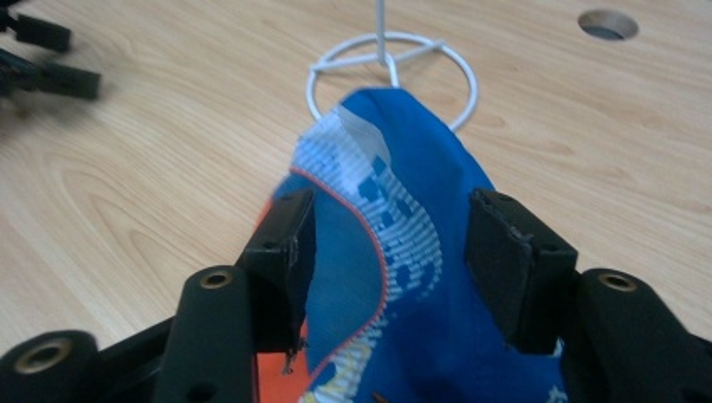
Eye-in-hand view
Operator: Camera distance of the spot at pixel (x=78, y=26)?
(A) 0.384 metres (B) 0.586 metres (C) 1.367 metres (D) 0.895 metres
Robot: (A) 0.384 metres
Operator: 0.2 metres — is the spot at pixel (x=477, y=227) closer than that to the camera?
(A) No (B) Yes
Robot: (B) Yes
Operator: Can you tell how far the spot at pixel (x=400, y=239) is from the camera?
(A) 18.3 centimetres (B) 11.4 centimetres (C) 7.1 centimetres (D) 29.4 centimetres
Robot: (A) 18.3 centimetres
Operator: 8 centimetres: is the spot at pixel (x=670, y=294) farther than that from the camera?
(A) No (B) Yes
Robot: (B) Yes
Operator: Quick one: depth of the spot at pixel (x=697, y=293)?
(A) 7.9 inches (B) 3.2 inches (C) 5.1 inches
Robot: (A) 7.9 inches
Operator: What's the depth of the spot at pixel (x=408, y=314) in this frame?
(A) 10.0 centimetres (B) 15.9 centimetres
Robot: (B) 15.9 centimetres
